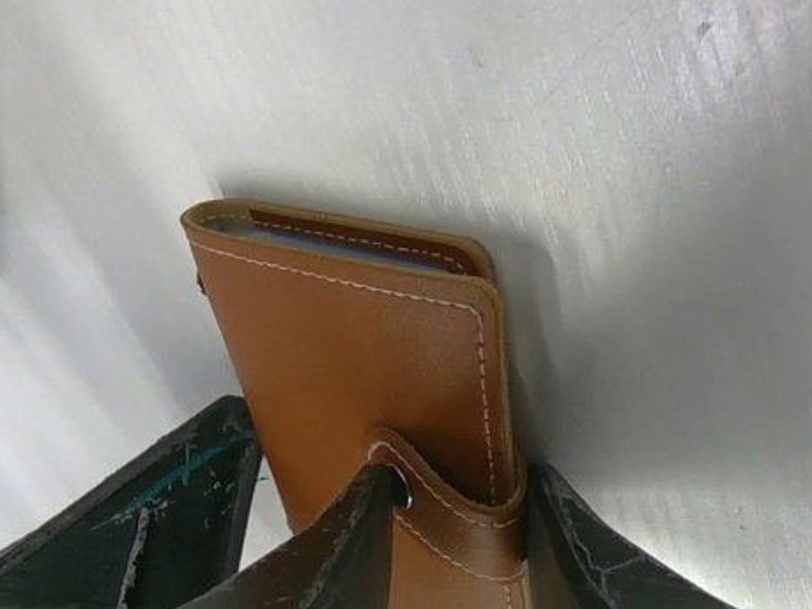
| the wallet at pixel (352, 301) left-right relation to gripper | left |
| jaw tips to the wallet forward along the tool axis | 1.9 centimetres |
